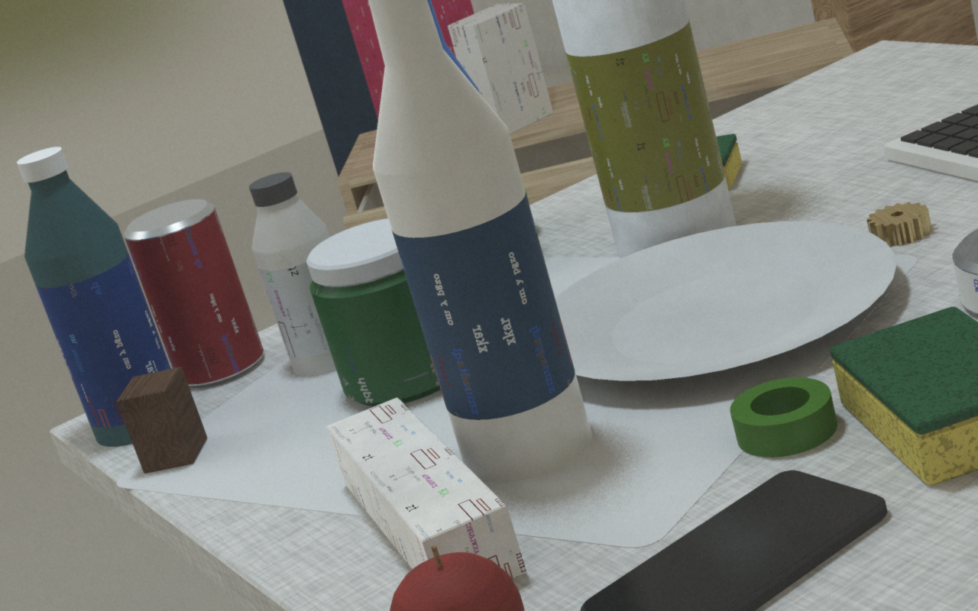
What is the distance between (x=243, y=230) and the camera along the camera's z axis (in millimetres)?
5021

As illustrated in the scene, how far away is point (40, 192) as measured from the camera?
3.643 feet

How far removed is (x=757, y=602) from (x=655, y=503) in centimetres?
12.5

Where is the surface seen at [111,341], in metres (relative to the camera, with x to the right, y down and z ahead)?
(-0.250, 0.024, 1.129)

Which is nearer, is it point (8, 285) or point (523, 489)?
point (523, 489)

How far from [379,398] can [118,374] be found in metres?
0.184

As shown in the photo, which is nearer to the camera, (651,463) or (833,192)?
(651,463)

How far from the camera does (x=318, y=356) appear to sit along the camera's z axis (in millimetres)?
1171

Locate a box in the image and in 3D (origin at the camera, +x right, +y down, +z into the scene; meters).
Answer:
(421, 489), at (-0.035, 0.095, 0.879)

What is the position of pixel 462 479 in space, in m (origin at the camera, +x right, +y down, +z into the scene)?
(-0.014, 0.089, 0.877)

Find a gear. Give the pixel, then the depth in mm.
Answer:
(900, 223), 1110 mm

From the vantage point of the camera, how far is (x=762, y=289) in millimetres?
1097

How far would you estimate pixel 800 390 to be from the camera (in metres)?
0.919

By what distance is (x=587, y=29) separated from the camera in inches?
45.08

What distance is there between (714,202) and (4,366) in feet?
11.640

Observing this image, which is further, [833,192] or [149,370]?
[833,192]

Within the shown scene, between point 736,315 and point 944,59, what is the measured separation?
20.14 inches

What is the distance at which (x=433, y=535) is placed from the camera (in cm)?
83.0

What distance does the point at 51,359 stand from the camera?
4391 millimetres
